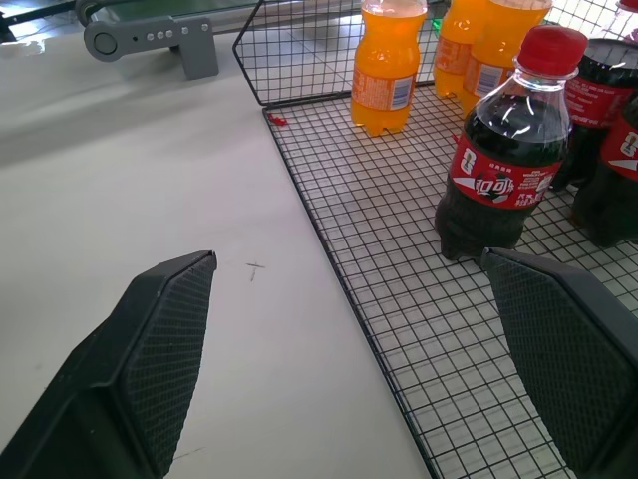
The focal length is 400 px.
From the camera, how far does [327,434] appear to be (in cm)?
21.2

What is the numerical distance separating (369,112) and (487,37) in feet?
0.42

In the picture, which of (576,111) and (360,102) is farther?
(360,102)

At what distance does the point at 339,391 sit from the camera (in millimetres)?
228

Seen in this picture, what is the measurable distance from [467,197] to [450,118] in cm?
20.1

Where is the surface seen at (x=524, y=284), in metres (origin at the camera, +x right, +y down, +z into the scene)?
(0.045, 0.010, 0.084)

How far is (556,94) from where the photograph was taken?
0.22 meters

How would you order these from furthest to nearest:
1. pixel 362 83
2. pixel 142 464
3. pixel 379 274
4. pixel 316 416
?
1. pixel 362 83
2. pixel 379 274
3. pixel 316 416
4. pixel 142 464

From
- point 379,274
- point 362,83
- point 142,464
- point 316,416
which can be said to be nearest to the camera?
point 142,464

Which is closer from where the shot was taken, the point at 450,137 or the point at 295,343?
the point at 295,343

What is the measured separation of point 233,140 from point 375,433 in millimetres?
304

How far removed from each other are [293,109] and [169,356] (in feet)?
1.34

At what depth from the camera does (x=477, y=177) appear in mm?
246

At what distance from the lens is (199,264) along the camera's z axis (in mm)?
92

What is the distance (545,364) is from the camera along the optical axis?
0.08 meters

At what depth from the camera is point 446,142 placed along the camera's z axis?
0.40 m

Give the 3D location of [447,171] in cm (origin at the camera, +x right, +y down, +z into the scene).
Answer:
(12.4, -6.1, 36.7)

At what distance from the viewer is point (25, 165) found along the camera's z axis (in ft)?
1.23

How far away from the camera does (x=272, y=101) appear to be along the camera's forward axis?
460 millimetres

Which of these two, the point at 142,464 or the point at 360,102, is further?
the point at 360,102

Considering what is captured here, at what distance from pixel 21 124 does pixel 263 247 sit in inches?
12.97

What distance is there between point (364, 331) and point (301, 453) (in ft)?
0.27

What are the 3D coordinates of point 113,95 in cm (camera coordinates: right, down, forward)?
(-23.8, -16.7, 46.5)
